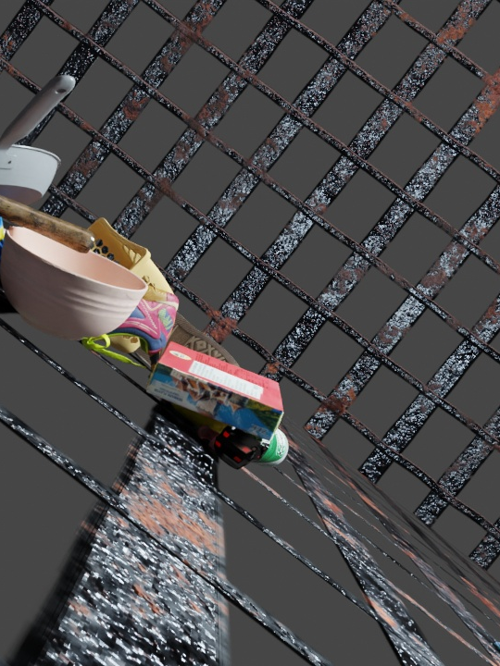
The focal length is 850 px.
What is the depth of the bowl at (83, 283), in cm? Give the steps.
Opposite edges: (2, 249), (141, 300)
Physical size ≈ 14.5 cm
Size in the image = sqrt((141 - 2)^2 + (300 - 249)^2) = 148 px
Depth = focal length * physical size / size in the image = 850 * 14.5 / 148 = 83.3 cm
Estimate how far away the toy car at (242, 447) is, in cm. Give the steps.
Opposite edges: (215, 437), (259, 459)
Physical size ≈ 5.4 cm
Size in the image = sqrt((259 - 215)^2 + (459 - 437)^2) = 49 px
Depth = focal length * physical size / size in the image = 850 * 5.4 / 49 = 93.7 cm
